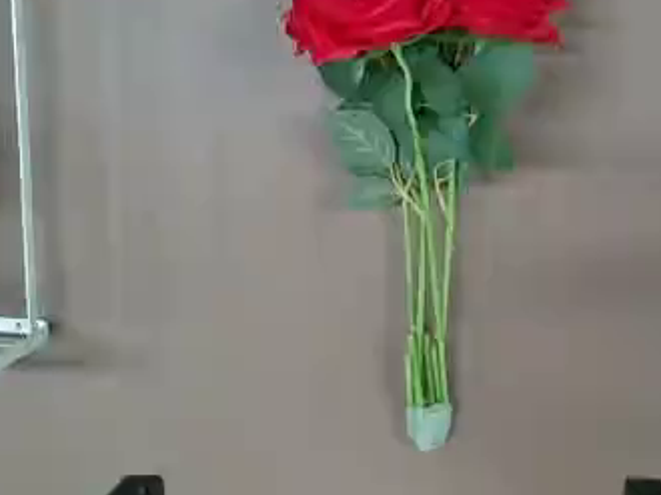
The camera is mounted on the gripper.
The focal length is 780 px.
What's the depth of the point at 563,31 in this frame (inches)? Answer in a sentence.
The depth at the point at 563,31 is 22.0 inches.
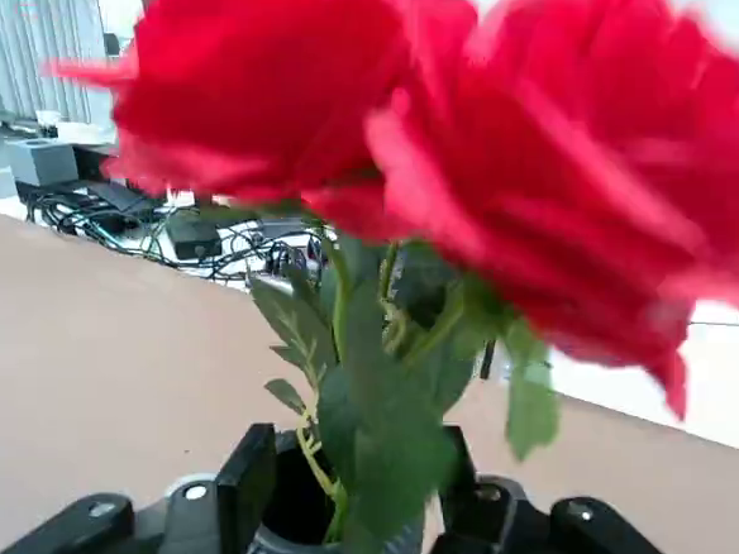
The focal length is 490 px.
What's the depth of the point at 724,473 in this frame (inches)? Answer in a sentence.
The depth at the point at 724,473 is 19.3 inches.
